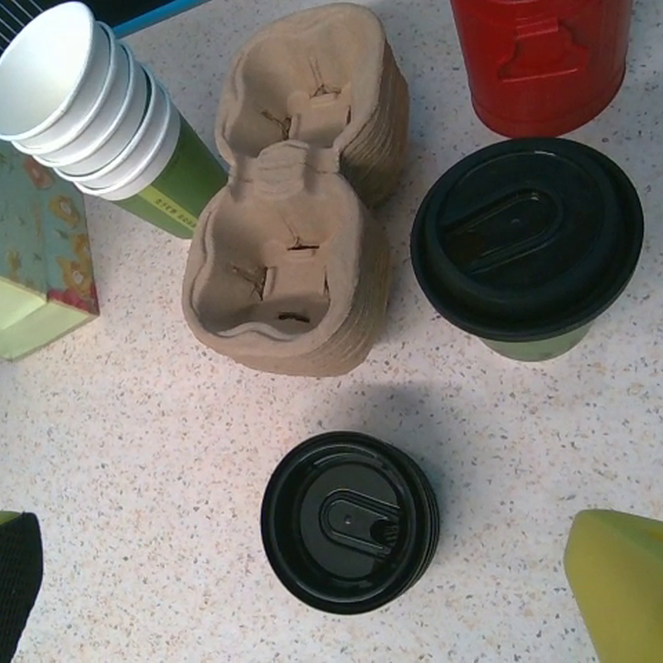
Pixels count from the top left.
Is the black lid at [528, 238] most distant from the left or right edge of the photo?
left
Always grabbing the leftmost remaining item in view, which of the brown pulp cup carrier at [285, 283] or the black lid gets picked second?
the black lid
